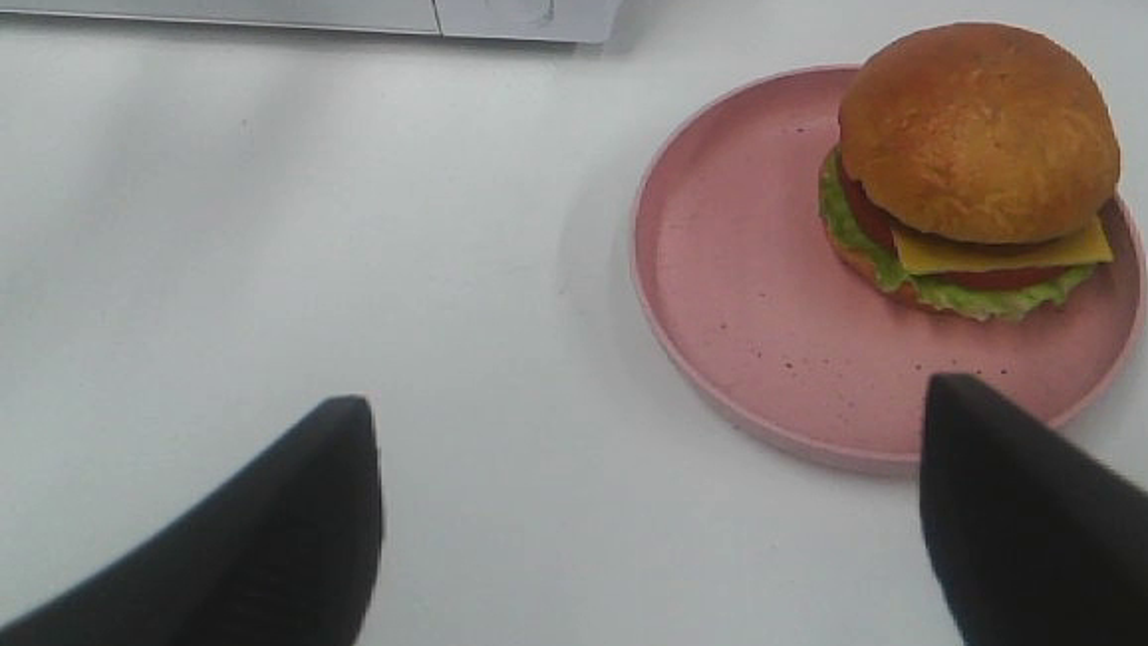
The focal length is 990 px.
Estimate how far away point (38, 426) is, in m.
0.406
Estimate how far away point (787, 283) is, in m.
0.438
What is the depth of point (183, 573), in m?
0.079
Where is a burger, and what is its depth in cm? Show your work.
Location: (974, 165)
Edges: (821, 171), (1119, 171)
Apparent size = 1119 - 821 = 298 px
True size ≈ 12.0 cm
Depth = focal length · true size / apparent size = 990 · 12.0 / 298 = 39.9 cm
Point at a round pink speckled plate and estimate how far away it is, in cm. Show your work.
Location: (819, 364)
Edges: (648, 175), (1096, 395)
Apparent size = √((1096 - 648)² + (395 - 175)²) = 499 px
True size ≈ 20.4 cm
Depth = focal length · true size / apparent size = 990 · 20.4 / 499 = 40.5 cm
